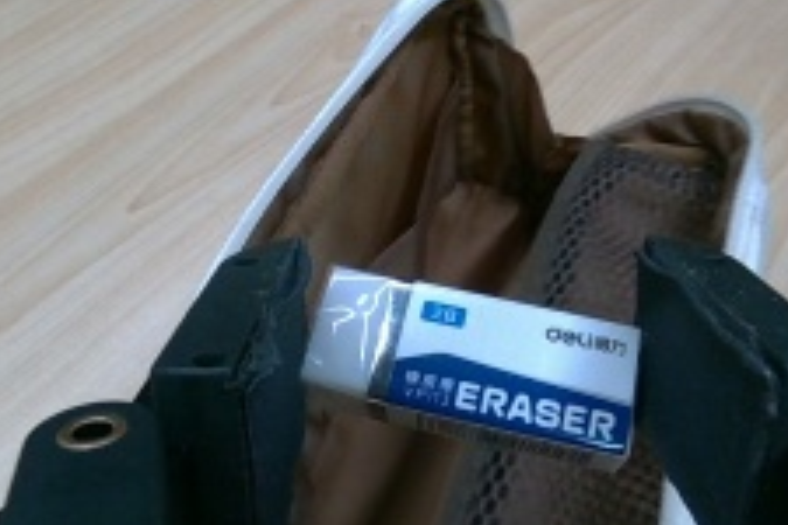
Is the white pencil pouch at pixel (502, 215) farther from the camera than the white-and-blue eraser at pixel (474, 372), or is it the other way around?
The white pencil pouch
